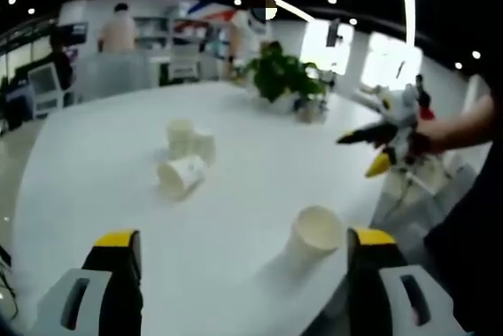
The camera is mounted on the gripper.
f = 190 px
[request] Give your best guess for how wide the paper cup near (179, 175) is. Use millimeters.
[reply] I'd say 65 millimeters.
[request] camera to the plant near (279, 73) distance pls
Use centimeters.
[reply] 70.5 centimeters or so.
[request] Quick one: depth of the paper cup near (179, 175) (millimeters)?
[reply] Estimated at 331 millimeters.
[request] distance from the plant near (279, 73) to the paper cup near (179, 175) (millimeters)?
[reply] Estimated: 584 millimeters.
